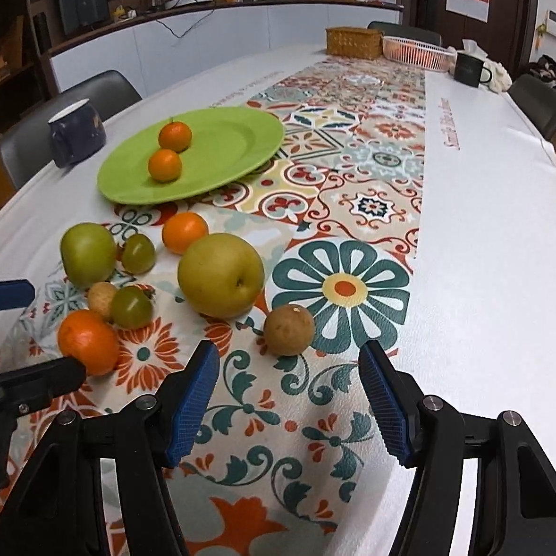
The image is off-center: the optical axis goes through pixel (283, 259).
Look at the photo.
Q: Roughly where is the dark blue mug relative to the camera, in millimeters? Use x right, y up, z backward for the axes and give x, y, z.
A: (-314, 198, -317)
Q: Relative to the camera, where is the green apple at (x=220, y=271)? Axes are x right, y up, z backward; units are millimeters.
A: (-36, -2, -148)
